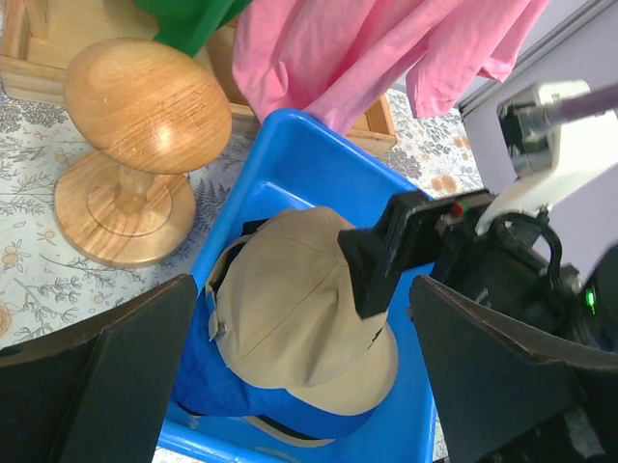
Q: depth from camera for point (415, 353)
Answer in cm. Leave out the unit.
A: 47.5
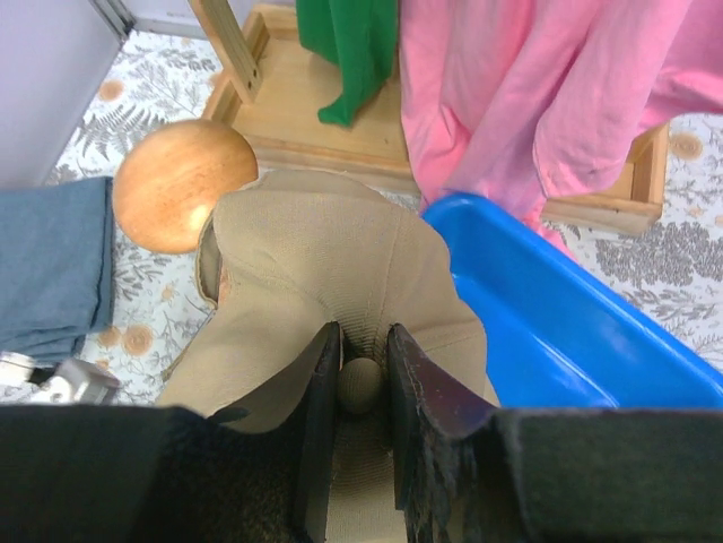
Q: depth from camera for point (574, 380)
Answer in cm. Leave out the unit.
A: 46.5
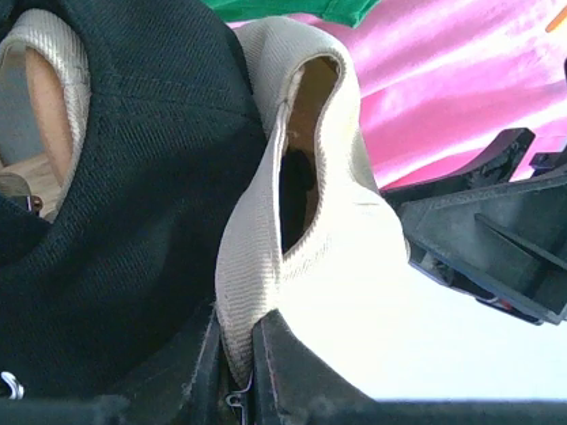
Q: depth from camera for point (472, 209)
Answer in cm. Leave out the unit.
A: 23.7
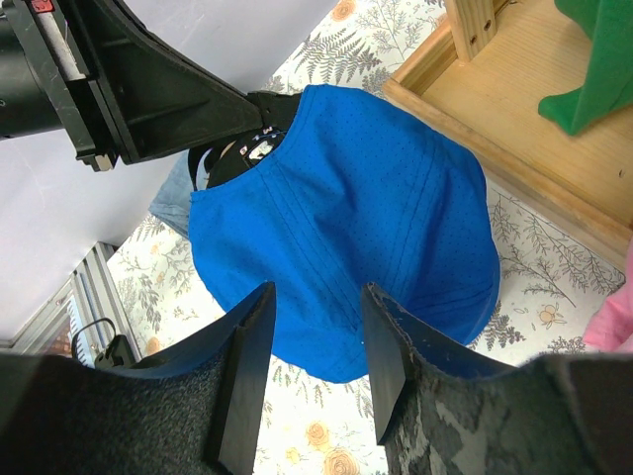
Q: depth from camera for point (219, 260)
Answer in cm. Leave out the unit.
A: 22.8
